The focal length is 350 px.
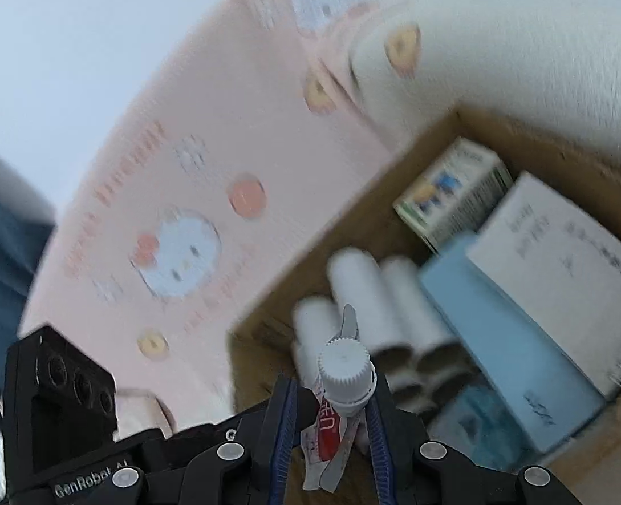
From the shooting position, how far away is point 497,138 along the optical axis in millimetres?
231

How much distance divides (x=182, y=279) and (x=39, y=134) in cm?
45.0

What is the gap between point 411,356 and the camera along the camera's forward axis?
23.9 centimetres

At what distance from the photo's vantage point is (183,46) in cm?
48.9

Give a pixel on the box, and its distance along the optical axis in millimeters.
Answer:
(580,157), 156 millimeters

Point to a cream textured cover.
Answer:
[608,48]

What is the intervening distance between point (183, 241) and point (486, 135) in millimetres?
541

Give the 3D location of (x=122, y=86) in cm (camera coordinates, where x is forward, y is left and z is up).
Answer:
(53.2, 34.7, 31.6)

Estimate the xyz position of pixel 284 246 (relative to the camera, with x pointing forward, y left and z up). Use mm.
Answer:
(654, 49, 11)

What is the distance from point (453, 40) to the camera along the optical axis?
0.224 m

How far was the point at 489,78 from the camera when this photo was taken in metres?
0.206

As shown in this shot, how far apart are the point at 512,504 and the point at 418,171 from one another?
26.4 cm

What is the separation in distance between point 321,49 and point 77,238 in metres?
0.566

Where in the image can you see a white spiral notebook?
(574, 278)

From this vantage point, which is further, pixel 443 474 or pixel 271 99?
pixel 271 99

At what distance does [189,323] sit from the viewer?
700mm

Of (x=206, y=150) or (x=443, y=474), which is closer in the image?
(x=443, y=474)

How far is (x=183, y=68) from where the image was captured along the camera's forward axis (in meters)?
0.502

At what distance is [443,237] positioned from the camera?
256 millimetres

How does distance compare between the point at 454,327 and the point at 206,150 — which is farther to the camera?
the point at 206,150
